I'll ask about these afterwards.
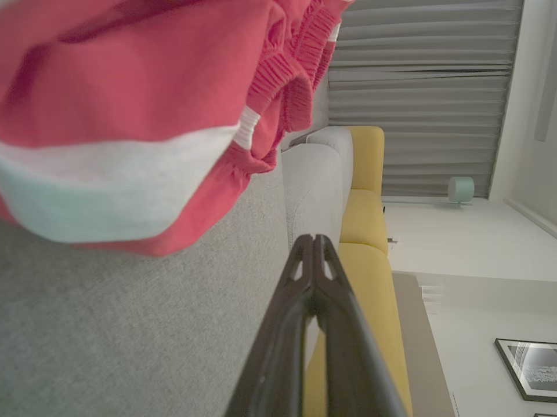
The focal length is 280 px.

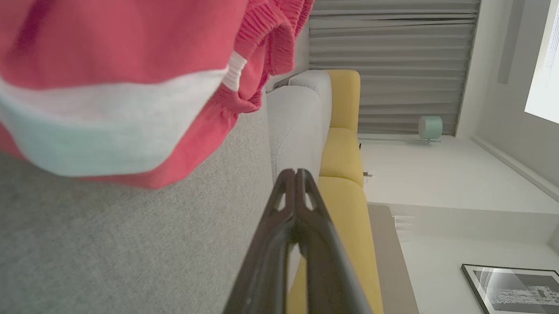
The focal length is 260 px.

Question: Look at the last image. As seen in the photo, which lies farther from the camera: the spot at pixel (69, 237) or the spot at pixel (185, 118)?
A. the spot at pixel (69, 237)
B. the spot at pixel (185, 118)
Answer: A.

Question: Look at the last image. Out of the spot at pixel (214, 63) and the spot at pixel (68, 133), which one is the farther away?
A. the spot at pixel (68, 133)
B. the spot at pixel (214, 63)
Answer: B.

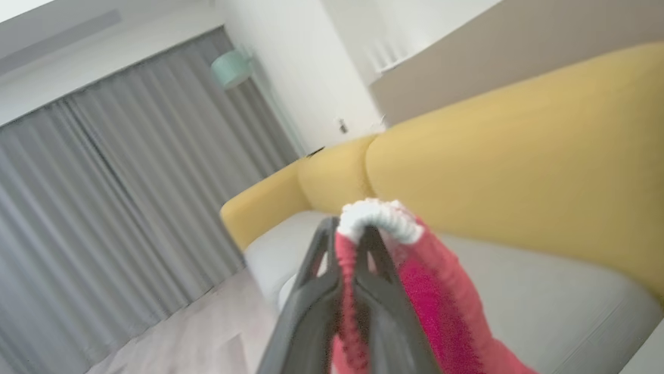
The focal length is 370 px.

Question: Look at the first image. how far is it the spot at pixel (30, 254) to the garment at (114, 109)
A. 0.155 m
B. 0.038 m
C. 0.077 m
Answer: C.

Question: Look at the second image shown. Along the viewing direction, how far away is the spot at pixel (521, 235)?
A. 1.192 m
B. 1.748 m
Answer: B.

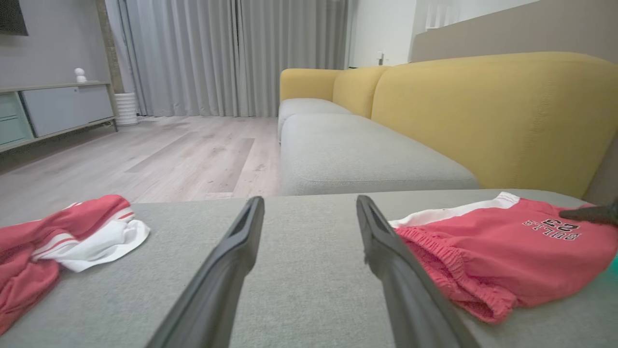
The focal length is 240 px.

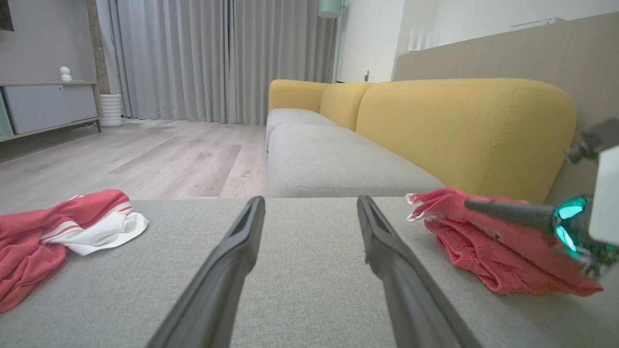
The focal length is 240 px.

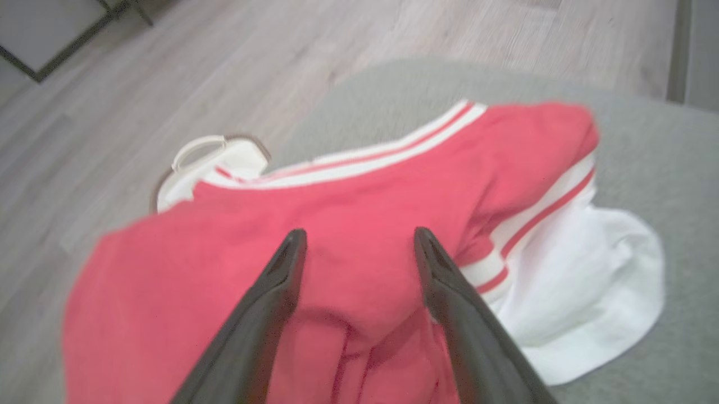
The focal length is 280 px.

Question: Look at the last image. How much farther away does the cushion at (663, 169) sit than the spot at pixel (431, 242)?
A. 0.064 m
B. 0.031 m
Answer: A.

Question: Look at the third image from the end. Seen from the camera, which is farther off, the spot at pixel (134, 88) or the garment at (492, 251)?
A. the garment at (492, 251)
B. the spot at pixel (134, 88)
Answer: B.

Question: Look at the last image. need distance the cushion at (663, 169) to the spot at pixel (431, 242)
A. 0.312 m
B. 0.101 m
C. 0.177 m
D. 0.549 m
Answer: C.

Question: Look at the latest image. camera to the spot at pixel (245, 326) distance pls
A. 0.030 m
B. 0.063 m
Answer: B.

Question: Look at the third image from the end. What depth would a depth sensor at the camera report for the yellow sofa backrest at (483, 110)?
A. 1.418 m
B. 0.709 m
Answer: B.

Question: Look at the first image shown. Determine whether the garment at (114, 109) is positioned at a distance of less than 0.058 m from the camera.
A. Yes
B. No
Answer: B.

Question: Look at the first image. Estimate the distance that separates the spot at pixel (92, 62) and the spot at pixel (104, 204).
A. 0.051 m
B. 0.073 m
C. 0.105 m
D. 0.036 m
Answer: D.

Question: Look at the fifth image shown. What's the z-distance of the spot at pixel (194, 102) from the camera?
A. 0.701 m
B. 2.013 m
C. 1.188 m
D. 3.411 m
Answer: D.

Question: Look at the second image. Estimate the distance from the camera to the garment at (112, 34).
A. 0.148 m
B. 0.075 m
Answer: B.

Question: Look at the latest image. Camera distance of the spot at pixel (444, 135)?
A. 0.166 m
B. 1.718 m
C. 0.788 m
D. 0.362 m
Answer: A.

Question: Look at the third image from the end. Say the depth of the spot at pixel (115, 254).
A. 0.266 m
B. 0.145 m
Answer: A.

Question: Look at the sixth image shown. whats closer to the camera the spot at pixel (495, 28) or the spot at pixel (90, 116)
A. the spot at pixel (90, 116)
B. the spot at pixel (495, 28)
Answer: B.

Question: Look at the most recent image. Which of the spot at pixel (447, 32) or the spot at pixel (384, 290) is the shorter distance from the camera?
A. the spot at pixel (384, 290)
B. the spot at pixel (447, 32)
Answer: A.

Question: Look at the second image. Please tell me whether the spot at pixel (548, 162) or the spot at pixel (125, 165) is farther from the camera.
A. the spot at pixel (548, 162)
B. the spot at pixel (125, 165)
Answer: A.

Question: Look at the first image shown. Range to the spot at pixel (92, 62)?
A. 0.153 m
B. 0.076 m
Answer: B.

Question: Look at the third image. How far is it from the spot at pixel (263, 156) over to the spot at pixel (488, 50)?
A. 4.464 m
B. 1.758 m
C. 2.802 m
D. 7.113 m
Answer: C.

